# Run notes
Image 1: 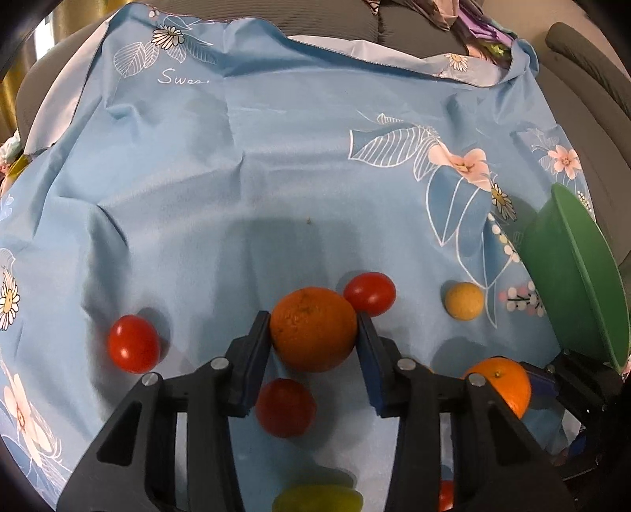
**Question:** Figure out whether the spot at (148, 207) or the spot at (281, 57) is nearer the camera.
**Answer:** The spot at (148, 207)

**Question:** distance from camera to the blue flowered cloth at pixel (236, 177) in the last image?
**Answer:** Around 14.7 cm

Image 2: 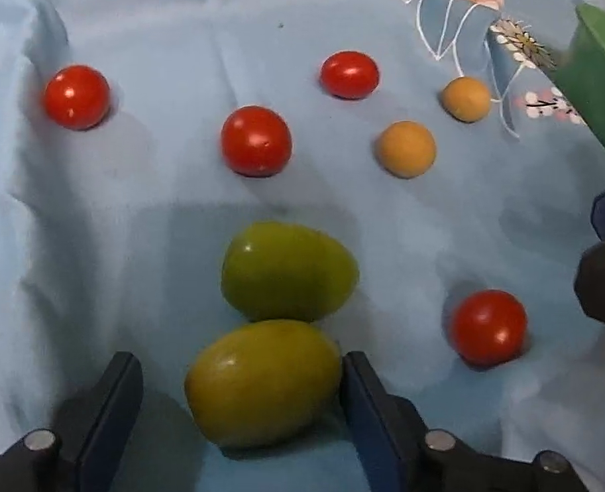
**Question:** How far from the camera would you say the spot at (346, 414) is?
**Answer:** Around 10.4 cm

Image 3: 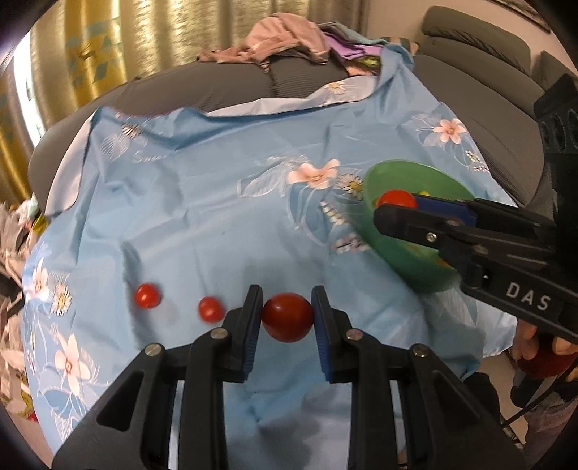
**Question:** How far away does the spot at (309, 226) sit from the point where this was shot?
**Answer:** Around 29.9 cm

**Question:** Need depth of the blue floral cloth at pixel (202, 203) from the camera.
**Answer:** Around 30.1 cm

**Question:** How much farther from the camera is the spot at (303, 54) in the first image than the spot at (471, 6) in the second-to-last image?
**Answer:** 7.2 cm

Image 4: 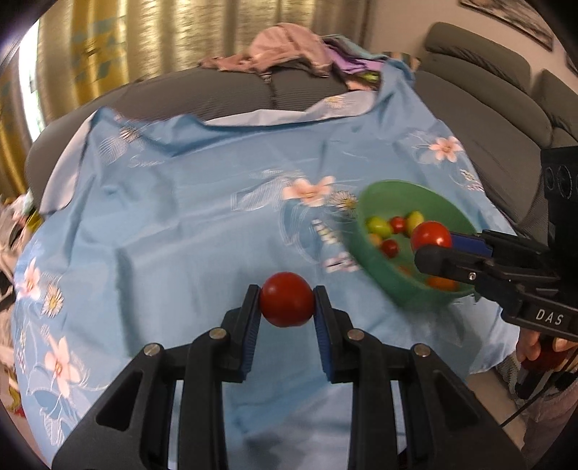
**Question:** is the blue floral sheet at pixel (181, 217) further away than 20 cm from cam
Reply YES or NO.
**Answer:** YES

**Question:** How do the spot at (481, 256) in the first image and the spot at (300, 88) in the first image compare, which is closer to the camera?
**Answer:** The spot at (481, 256) in the first image

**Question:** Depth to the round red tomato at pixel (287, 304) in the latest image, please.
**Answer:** Around 10.2 cm

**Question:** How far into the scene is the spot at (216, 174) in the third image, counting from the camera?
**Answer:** Around 37.8 cm

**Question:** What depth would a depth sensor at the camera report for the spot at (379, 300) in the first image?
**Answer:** Around 12.5 cm

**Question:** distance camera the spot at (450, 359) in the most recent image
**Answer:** Around 19.2 cm

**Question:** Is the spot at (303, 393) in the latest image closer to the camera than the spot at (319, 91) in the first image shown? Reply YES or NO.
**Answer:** YES

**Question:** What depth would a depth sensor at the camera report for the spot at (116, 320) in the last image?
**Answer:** Around 17.8 cm

